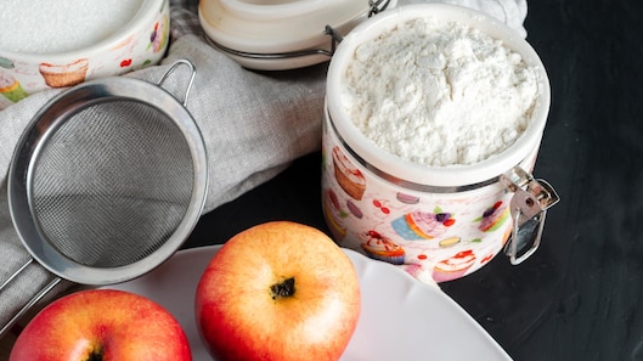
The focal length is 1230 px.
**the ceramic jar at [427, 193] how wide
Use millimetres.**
Best guess: 114 mm.

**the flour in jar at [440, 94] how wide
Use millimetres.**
Best guess: 84 mm.

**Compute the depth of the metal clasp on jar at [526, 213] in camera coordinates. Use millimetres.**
About 535 mm.

